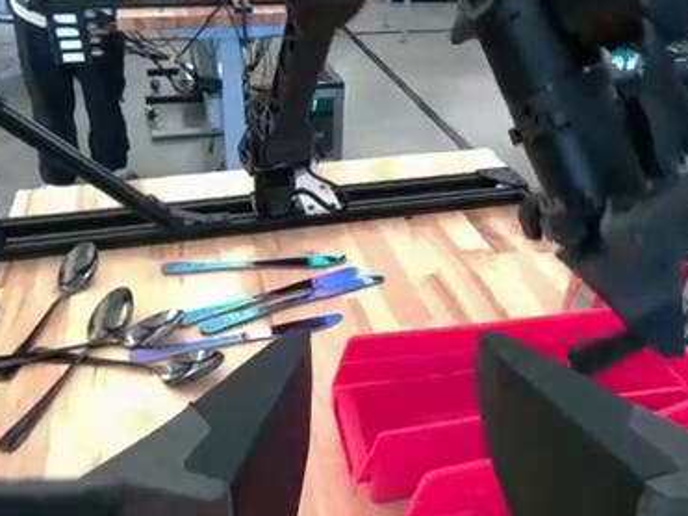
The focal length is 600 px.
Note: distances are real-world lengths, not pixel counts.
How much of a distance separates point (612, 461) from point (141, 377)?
581 mm

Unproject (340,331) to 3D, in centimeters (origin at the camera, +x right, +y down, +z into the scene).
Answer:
(-0.4, 7.9, 65.8)

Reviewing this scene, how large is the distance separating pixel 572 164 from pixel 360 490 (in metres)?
0.323

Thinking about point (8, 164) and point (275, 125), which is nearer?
point (275, 125)

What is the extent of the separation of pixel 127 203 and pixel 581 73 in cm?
59.3

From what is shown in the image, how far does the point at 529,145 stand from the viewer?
31.8cm

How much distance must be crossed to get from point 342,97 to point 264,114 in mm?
2127

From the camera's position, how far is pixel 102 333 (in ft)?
2.032

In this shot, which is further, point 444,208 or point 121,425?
point 444,208

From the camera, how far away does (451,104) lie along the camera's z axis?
390.2 cm

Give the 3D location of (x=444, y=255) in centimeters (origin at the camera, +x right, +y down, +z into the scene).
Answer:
(12.9, -0.4, 78.4)

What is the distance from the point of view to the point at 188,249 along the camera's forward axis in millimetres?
773

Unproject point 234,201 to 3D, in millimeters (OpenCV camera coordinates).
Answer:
(-152, -79, 839)

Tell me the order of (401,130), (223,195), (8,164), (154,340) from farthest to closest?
(401,130), (8,164), (223,195), (154,340)

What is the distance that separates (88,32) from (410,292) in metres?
1.760

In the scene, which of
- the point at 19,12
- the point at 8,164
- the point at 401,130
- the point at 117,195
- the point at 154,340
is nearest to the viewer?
the point at 154,340

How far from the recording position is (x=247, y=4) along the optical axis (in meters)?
2.066

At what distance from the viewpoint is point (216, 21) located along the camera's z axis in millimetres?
2046

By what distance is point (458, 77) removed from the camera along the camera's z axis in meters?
4.361

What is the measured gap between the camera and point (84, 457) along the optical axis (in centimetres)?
51.4

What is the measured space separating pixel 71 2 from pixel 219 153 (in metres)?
1.188

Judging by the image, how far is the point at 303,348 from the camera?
97 mm

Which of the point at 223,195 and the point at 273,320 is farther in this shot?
the point at 223,195
